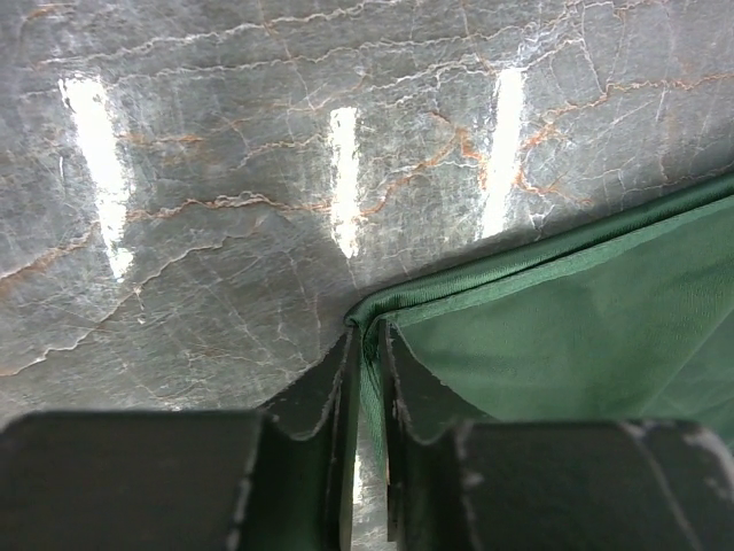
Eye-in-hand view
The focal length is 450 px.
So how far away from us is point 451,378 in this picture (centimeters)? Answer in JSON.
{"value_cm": 18.6}
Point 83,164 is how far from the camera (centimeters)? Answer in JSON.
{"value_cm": 10.5}
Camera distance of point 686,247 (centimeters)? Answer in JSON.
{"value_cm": 19.1}
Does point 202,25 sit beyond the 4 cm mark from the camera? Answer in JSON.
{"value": true}
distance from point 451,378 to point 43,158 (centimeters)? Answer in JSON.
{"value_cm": 15.3}
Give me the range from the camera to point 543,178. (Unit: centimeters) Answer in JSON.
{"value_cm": 15.0}
